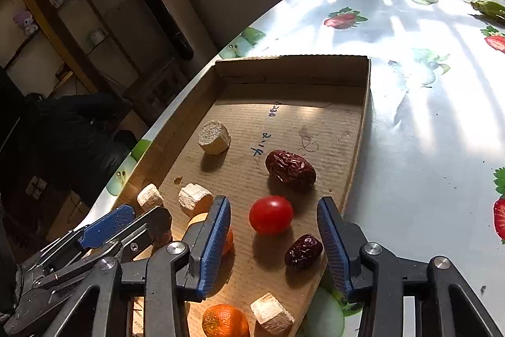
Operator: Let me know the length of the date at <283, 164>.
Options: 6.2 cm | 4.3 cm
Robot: 4.3 cm
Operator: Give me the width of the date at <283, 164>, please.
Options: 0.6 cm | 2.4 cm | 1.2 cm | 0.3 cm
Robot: 2.4 cm
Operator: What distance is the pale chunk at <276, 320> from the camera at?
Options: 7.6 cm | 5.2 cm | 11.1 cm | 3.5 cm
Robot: 11.1 cm
